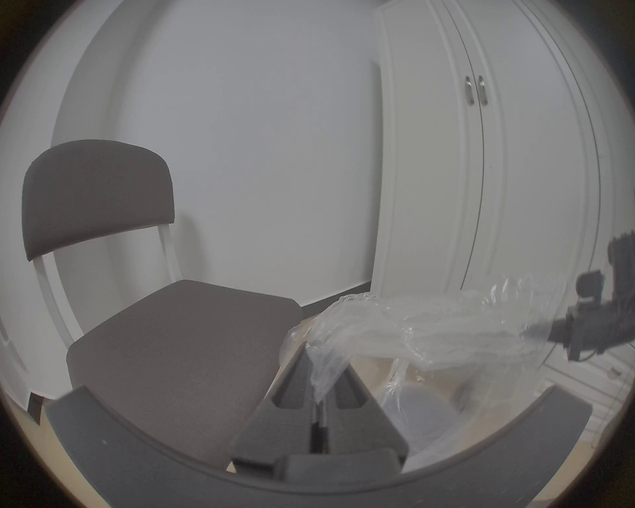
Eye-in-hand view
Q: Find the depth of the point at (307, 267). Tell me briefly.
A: Maybe 83.5 cm.
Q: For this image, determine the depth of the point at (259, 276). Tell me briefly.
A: About 70.6 cm from the camera.
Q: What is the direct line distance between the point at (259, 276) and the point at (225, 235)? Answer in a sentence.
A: They're about 22.2 cm apart.
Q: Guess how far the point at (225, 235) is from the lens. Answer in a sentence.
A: The camera is 58.8 cm from the point at (225, 235).
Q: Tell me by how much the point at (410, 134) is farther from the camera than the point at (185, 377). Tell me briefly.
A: by 37.1 cm
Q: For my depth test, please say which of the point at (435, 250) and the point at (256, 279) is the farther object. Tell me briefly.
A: The point at (256, 279), I'd say.
